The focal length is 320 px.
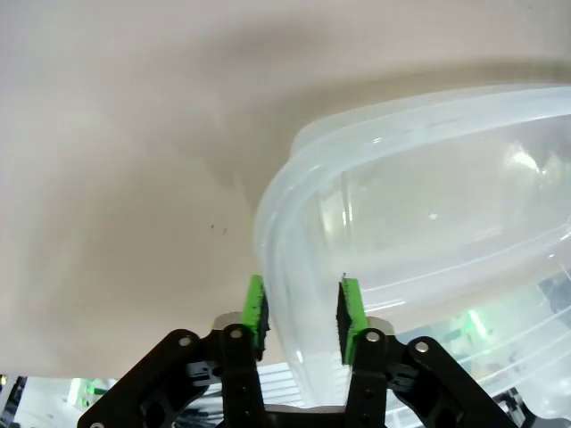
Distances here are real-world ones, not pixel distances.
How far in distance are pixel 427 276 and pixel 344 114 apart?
147 mm

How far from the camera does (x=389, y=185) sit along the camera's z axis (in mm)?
193

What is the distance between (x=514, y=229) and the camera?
22.4cm

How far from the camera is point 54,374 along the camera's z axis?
281 mm

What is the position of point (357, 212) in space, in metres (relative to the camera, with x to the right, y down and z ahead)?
(0.045, -0.004, 0.201)

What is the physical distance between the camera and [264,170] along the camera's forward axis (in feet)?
0.60

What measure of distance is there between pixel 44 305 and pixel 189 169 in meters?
0.20

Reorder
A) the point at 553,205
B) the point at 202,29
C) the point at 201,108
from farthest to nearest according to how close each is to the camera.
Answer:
the point at 553,205
the point at 201,108
the point at 202,29

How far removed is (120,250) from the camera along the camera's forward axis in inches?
7.98

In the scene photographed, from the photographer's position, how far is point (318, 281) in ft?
0.73

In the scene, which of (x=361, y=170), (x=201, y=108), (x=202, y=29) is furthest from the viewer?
(x=361, y=170)

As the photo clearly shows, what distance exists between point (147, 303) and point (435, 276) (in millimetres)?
229

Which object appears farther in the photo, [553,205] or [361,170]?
[553,205]

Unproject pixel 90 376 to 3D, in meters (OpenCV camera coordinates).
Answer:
(-0.216, 0.175, 0.282)

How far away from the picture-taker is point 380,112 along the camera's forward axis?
171 millimetres

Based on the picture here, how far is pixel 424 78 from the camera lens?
0.532ft

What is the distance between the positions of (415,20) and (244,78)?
0.331ft

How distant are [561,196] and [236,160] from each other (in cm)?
27.7

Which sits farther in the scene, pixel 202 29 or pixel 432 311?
pixel 432 311

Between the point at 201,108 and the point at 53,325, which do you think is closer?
the point at 201,108

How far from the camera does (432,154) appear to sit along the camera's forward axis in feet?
0.61

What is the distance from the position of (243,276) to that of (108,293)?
110 millimetres

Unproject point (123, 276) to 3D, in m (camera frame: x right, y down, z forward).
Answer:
(-0.119, 0.043, 0.215)
